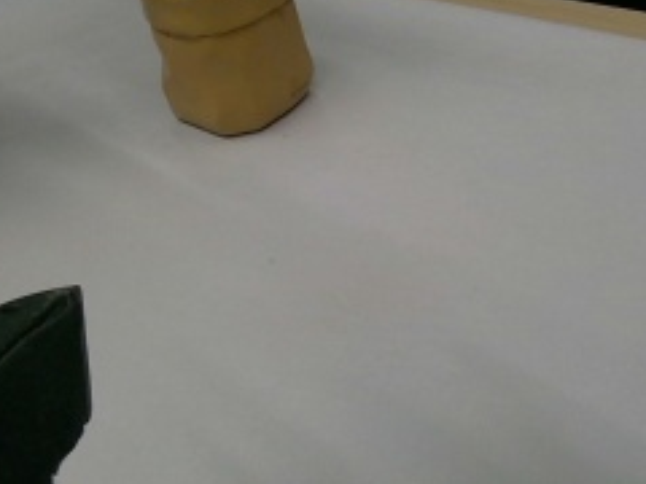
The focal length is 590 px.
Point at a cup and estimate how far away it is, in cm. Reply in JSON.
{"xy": [230, 52], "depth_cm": 28.9}
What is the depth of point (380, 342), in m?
0.208
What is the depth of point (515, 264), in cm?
22.7
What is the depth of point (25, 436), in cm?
7.1
